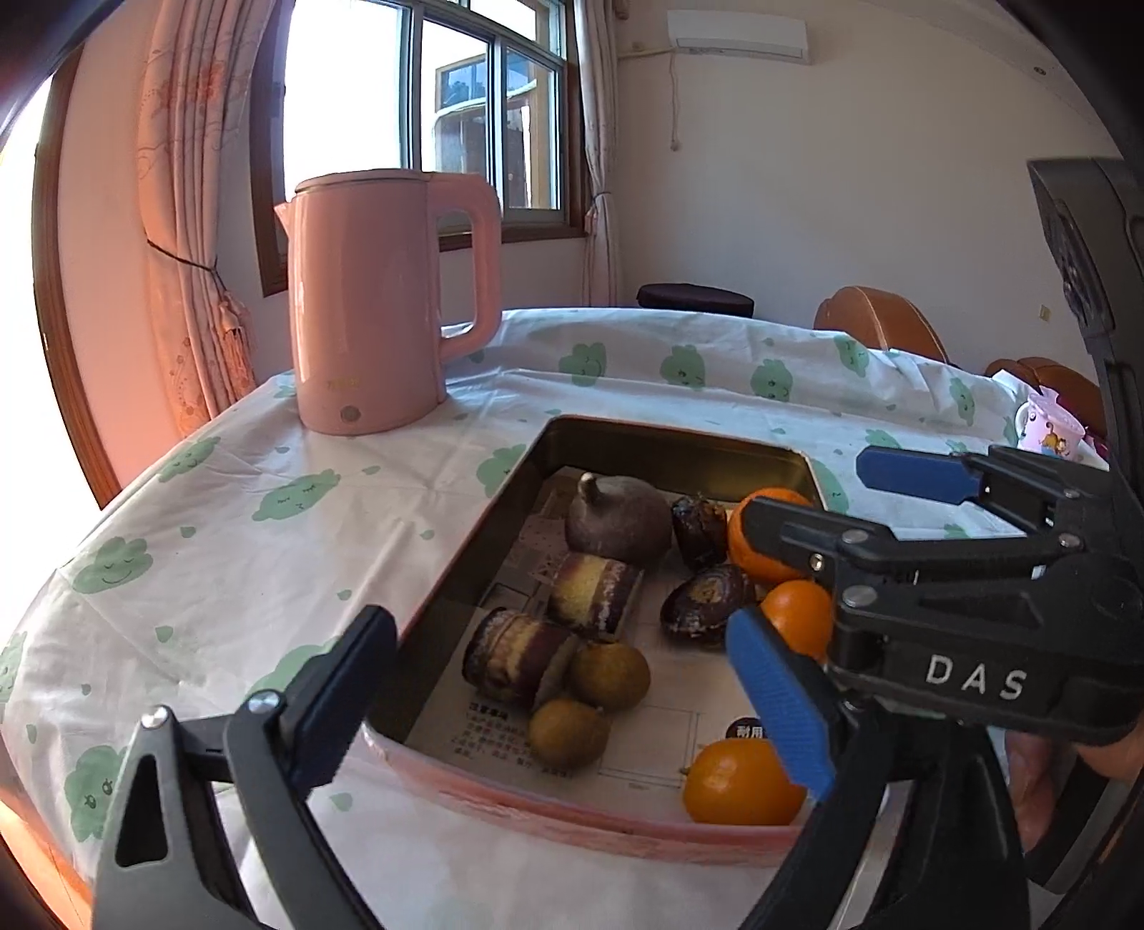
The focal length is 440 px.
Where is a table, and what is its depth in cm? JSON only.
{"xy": [237, 530], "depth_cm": 22.1}
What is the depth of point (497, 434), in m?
0.32
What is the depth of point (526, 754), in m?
0.13
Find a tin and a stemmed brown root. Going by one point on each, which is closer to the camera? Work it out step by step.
Tin: at (673, 448), depth ≈ 23.7 cm
Stemmed brown root: at (619, 519), depth ≈ 17.7 cm
Depths: 17.7 < 23.7
Closer to the camera: stemmed brown root
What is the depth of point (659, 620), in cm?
17.9
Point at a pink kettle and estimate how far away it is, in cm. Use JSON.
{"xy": [387, 301], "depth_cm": 29.4}
